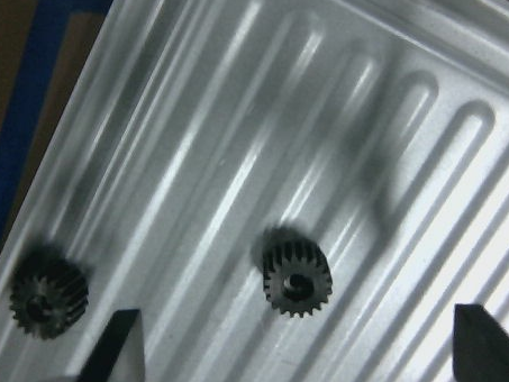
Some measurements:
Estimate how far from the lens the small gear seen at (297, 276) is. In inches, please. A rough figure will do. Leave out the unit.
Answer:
6
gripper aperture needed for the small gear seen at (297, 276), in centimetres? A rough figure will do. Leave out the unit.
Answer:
2
